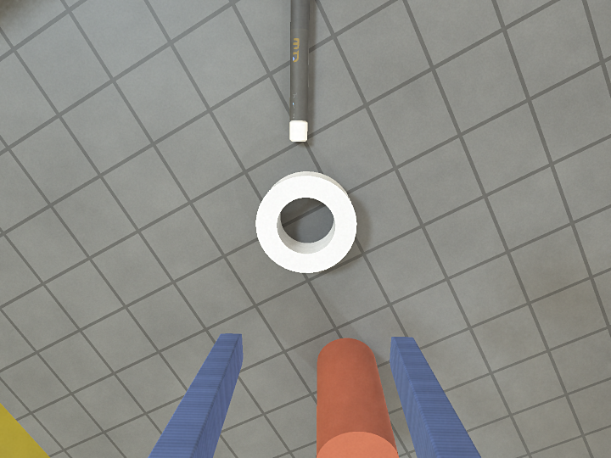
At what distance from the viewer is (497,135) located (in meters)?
0.195

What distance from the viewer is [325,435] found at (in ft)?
0.556

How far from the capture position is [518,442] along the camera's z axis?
253 millimetres

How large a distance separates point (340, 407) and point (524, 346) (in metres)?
0.135

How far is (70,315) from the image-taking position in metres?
0.237

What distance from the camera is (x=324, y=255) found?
19.8 centimetres

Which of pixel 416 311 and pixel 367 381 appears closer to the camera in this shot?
pixel 367 381

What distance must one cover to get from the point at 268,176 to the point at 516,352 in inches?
7.69

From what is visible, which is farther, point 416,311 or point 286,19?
point 416,311

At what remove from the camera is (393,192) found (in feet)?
0.676

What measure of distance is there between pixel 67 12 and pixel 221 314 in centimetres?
18.8

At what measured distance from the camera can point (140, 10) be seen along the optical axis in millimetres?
184

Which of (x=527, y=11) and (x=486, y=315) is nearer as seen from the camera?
(x=527, y=11)

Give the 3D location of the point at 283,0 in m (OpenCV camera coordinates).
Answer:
(-0.011, -0.116, 0.180)

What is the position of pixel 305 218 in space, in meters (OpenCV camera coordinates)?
(0.000, -0.006, 0.212)

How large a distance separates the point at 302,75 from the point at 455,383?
21.8 centimetres

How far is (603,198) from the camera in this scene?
202 millimetres
